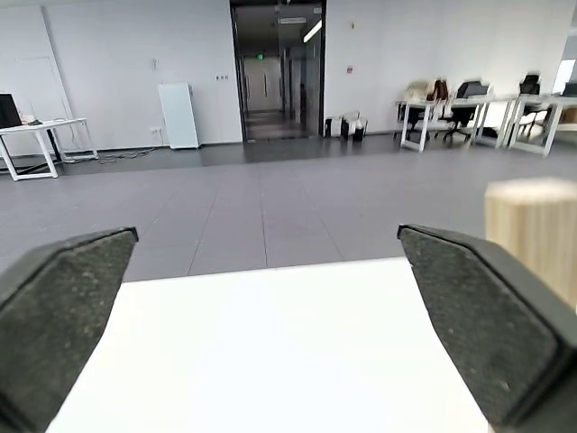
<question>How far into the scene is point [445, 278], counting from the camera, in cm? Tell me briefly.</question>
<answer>The distance from the camera to point [445, 278] is 7.3 cm.</answer>
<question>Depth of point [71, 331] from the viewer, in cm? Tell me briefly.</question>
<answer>Seen from the camera, point [71, 331] lies at a depth of 6.9 cm.</answer>
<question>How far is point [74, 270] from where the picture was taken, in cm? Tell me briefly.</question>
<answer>Relative to the camera, point [74, 270] sits at a depth of 7.0 cm.</answer>
